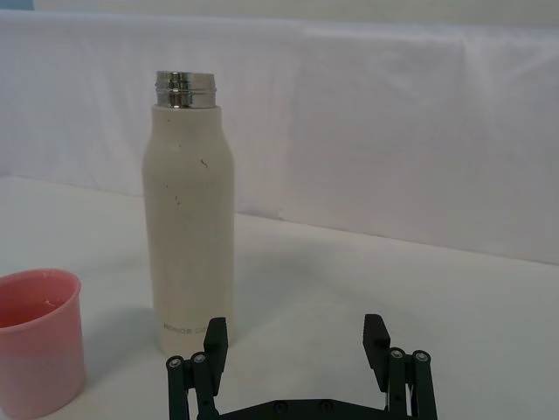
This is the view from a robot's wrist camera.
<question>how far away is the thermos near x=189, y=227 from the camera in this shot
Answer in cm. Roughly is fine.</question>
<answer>roughly 25 cm</answer>
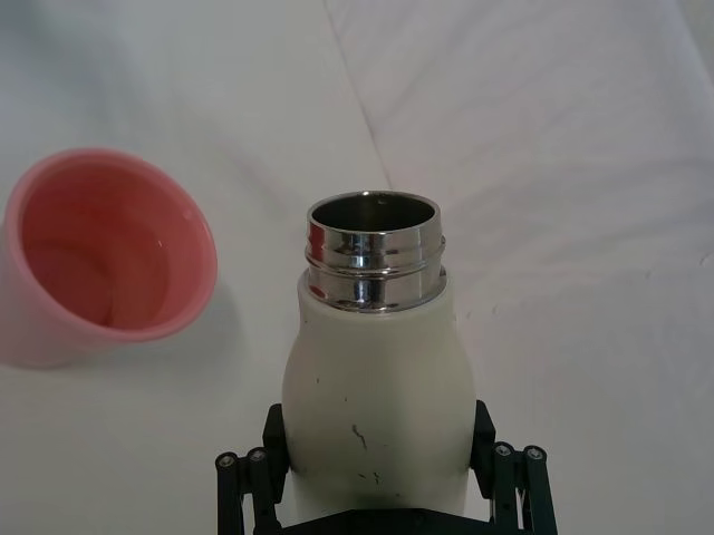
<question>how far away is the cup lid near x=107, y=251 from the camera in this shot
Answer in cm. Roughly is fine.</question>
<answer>roughly 20 cm</answer>
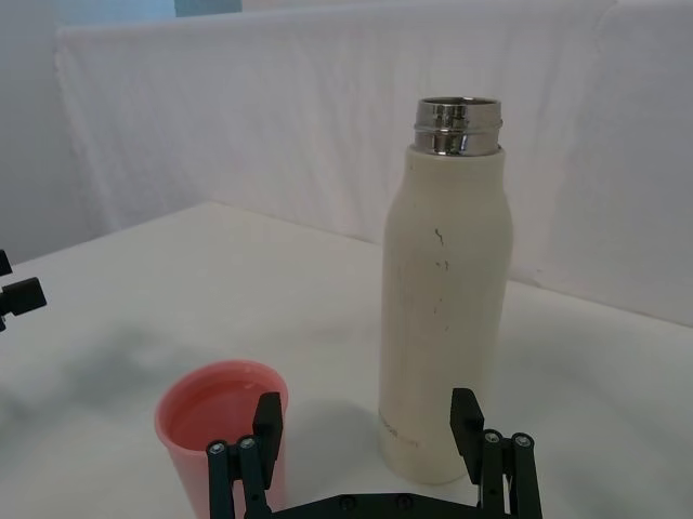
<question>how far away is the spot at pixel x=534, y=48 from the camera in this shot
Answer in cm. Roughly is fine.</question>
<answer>roughly 42 cm</answer>
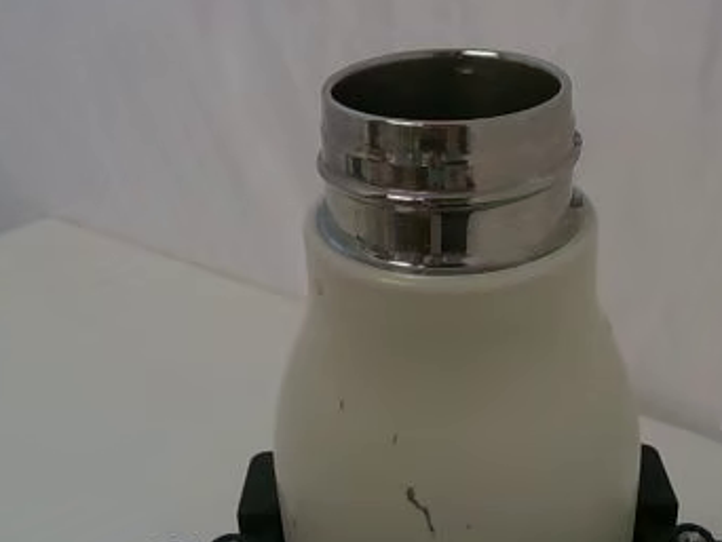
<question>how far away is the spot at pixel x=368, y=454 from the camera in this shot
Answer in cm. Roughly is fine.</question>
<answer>roughly 14 cm</answer>
